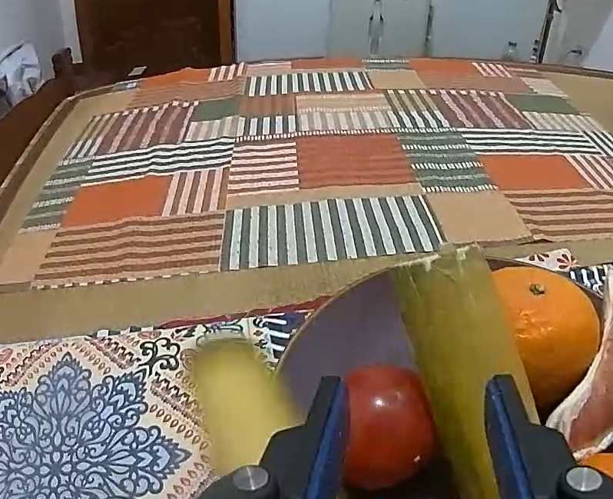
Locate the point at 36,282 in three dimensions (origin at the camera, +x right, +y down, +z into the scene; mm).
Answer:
(-389, 40, 590)

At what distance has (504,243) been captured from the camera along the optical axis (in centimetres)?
59.2

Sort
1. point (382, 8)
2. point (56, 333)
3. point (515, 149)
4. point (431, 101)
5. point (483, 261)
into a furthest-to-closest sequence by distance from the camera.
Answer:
1. point (382, 8)
2. point (431, 101)
3. point (515, 149)
4. point (56, 333)
5. point (483, 261)

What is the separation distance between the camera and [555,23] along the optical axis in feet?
5.612

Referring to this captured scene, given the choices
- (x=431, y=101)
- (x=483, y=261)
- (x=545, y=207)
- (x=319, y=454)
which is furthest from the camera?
(x=431, y=101)

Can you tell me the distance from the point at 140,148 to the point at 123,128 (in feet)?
0.400

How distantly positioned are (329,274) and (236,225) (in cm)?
16.4

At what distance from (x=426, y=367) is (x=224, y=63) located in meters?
2.004

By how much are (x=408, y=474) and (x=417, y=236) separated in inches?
18.88

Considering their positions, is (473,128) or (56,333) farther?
(473,128)

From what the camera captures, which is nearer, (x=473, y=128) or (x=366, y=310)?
(x=366, y=310)

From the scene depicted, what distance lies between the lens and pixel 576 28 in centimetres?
168.5

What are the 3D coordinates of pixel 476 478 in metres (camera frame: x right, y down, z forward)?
(0.054, 0.077, 0.138)

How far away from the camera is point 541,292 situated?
17.9 centimetres

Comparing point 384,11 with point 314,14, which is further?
point 314,14

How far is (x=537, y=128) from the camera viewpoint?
87.0 cm

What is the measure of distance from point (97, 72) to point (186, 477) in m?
2.794

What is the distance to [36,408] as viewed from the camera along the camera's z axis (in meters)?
0.227

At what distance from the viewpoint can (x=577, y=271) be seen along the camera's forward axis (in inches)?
10.96

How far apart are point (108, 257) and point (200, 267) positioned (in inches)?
5.75

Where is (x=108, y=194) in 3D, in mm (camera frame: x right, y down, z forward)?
(-335, -91, 740)

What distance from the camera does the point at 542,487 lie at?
0.069 m

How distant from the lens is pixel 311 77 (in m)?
1.087
